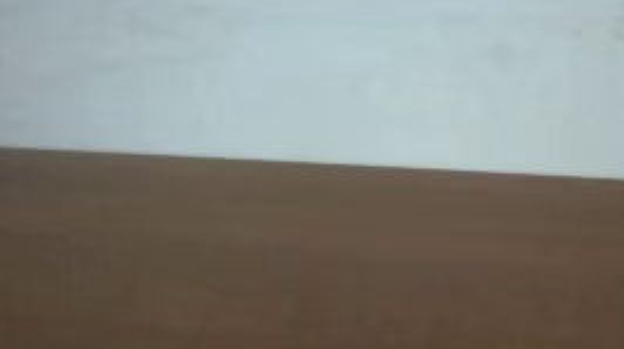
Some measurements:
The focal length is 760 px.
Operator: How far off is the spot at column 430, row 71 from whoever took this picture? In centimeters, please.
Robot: Its depth is about 60.5 centimeters.
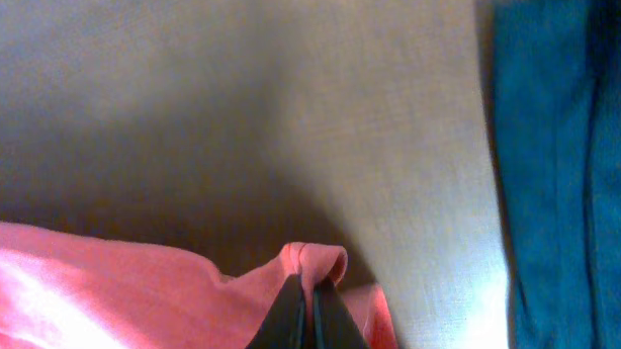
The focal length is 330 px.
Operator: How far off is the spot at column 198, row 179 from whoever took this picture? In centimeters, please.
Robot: Its depth is about 21.2 centimeters.
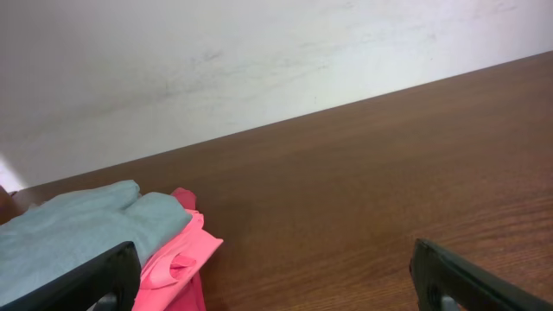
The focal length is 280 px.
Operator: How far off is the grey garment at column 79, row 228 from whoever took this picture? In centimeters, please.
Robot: Its depth is about 23.5 centimeters.
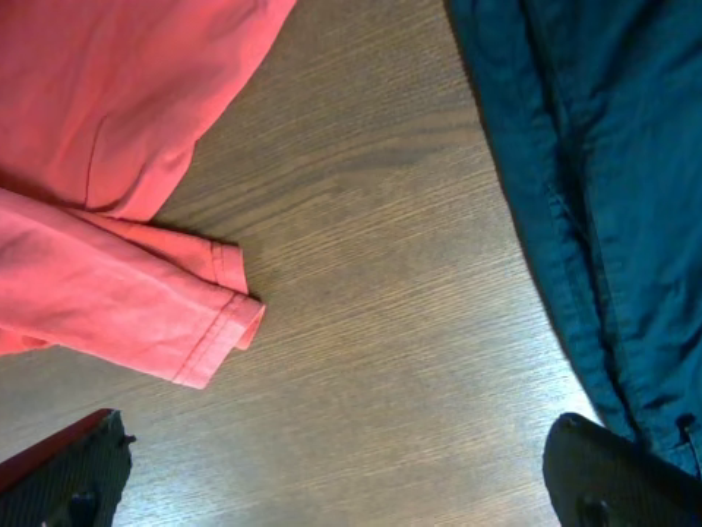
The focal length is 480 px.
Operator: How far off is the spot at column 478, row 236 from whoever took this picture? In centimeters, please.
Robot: Its depth is about 27.7 centimeters.
